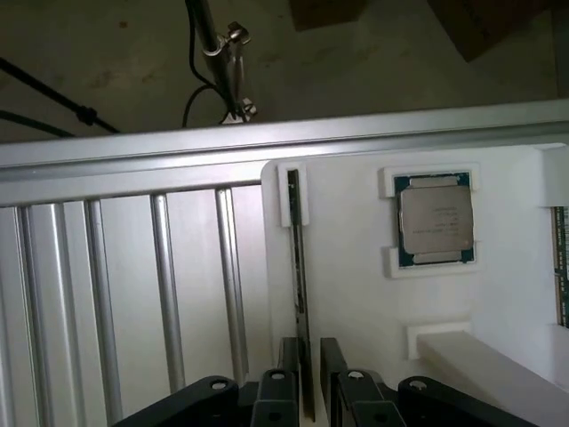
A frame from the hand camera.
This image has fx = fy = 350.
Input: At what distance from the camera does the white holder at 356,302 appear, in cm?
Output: 21.0 cm
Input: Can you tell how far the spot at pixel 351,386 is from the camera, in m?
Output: 0.100 m
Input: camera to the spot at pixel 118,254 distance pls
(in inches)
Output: 8.4 in
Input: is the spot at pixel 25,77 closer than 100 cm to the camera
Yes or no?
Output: Yes
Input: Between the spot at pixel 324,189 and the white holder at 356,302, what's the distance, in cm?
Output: 7.1 cm
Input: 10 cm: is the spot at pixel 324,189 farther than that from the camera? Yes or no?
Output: Yes
